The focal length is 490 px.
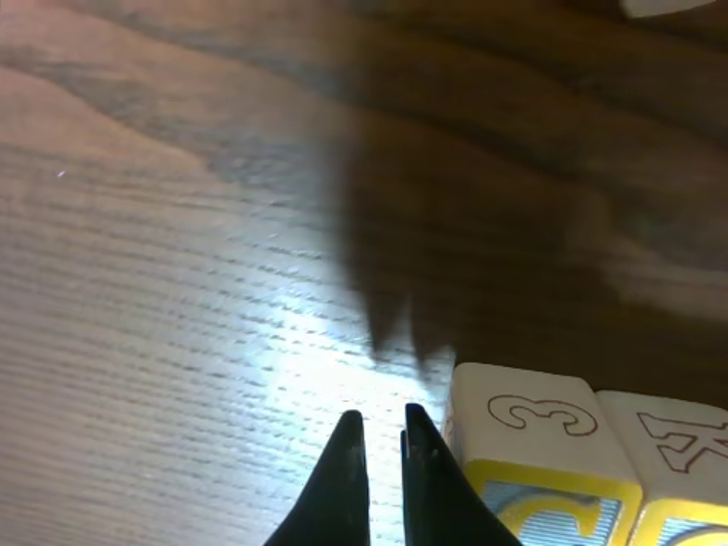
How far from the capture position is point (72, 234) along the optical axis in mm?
111

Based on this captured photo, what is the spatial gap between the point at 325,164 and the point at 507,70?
3.8 centimetres

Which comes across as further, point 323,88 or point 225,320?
point 225,320

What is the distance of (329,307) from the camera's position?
0.355 feet

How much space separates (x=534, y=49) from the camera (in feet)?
0.28

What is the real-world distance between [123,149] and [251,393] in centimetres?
6.2

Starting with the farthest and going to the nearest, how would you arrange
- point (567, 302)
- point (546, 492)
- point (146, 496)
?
1. point (146, 496)
2. point (567, 302)
3. point (546, 492)

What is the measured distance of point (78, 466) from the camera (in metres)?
0.14

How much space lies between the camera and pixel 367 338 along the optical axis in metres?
0.11

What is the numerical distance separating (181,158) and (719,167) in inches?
4.07

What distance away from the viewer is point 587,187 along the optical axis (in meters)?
0.09

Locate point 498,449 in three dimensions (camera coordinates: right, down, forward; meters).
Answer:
(0.022, 0.029, 0.081)

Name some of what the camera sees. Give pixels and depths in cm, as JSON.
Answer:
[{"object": "end cube", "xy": [525, 425], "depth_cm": 8.8}]

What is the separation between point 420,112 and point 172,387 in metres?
0.09

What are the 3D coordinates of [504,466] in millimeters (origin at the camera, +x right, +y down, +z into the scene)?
(23, 31, 79)

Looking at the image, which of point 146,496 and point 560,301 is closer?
point 560,301

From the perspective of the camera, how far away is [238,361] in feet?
0.38

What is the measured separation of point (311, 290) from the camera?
107 mm
